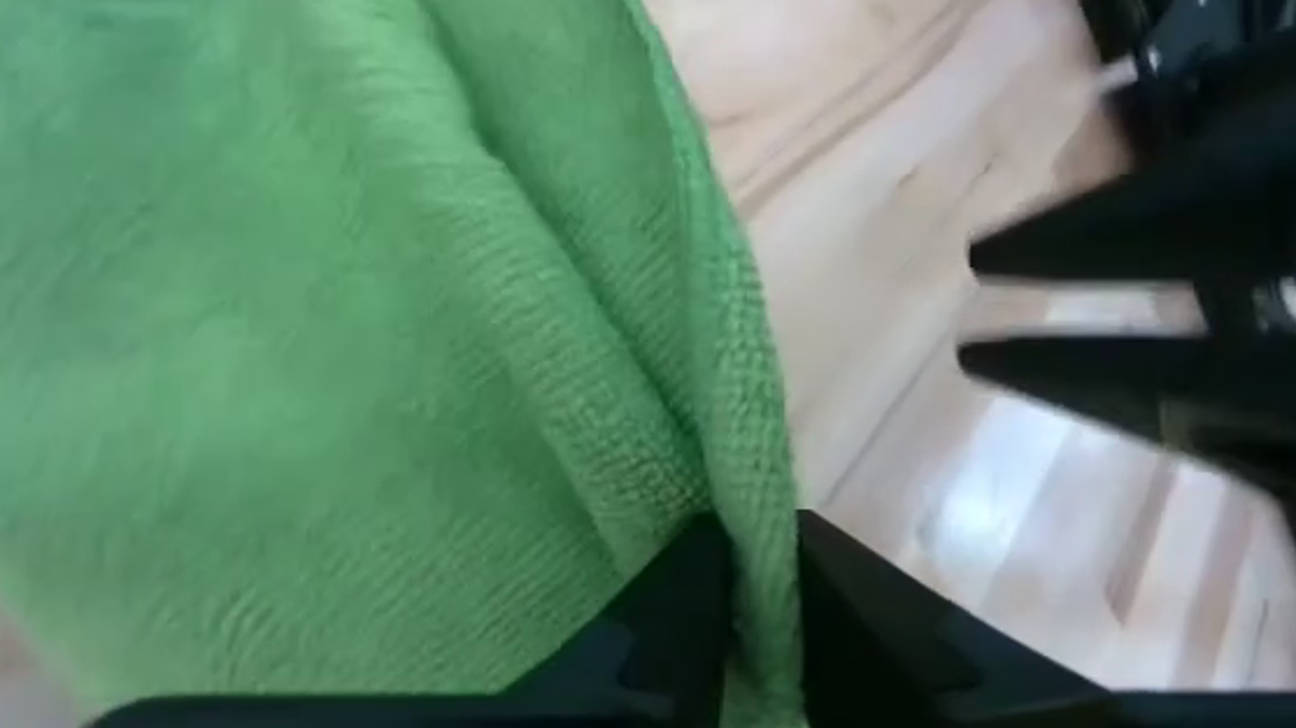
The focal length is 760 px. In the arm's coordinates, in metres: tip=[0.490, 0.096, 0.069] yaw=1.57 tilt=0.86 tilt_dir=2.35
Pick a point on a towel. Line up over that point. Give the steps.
Towel: pixel (394, 338)
Where the gripper would land: (623, 551)
Offset right in the picture: about -0.039 m
Offset up in the picture: about 0.035 m
Picture right, in the arm's axes = (cos(yaw), sin(yaw)) = (cos(1.57), sin(1.57)) = (0.001, 1.000)
Picture up, in the arm's axes = (-sin(yaw), cos(yaw)) = (-1.000, 0.001)
Move = offset right * picture right + offset up * picture up = -0.039 * (0.001, 1.000) + 0.035 * (-1.000, 0.001) = (-0.035, -0.039) m
Goal = tip + move = (0.490, 0.096) + (-0.035, -0.039) = (0.455, 0.057) m
Length of the move = sqrt((-0.035)^2 + (-0.039)^2) = 0.052 m
Lined up before moving (within 0.02 m)? 0.052 >= 0.02, so no
